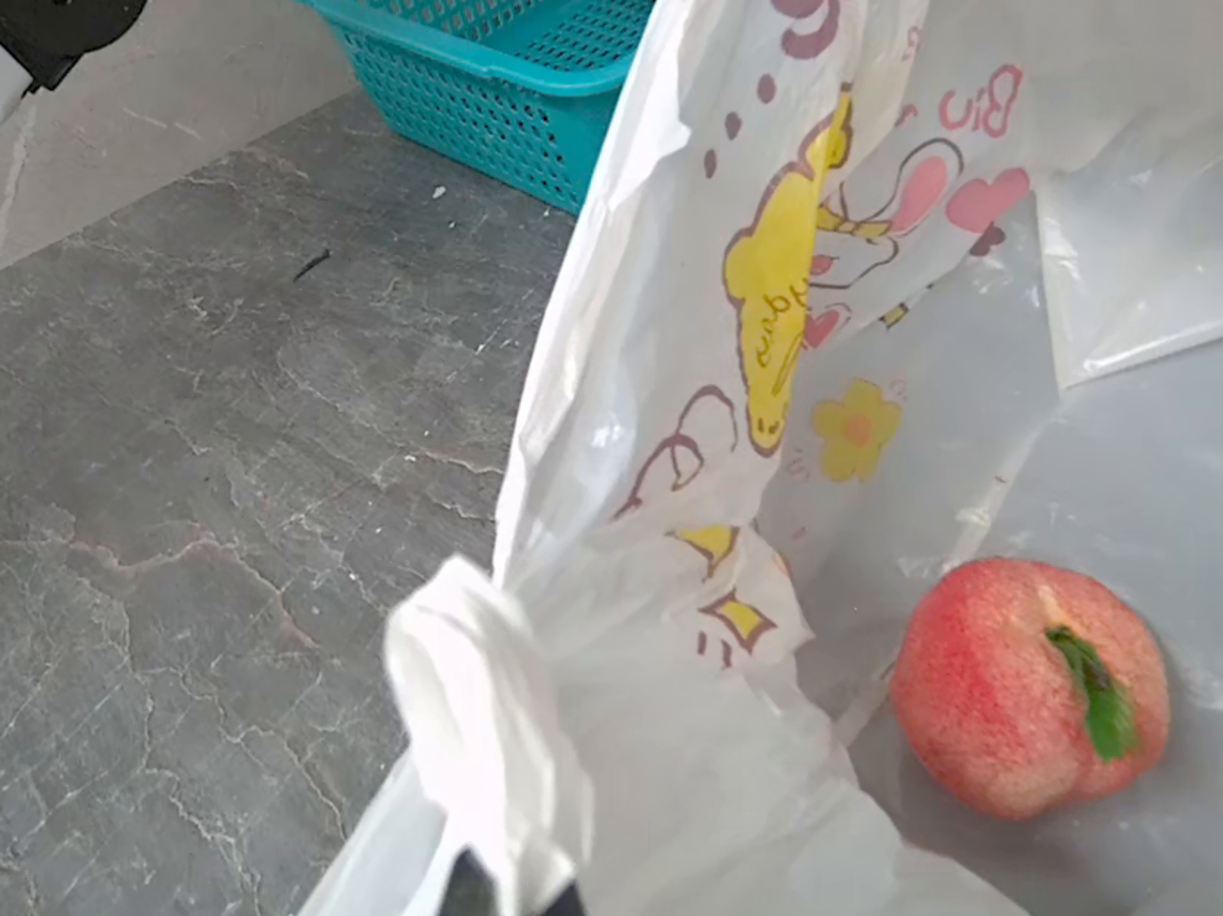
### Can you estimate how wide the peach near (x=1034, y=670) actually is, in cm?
The width of the peach near (x=1034, y=670) is 6.9 cm.

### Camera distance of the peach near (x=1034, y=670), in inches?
The peach near (x=1034, y=670) appears at a camera distance of 9.9 in.

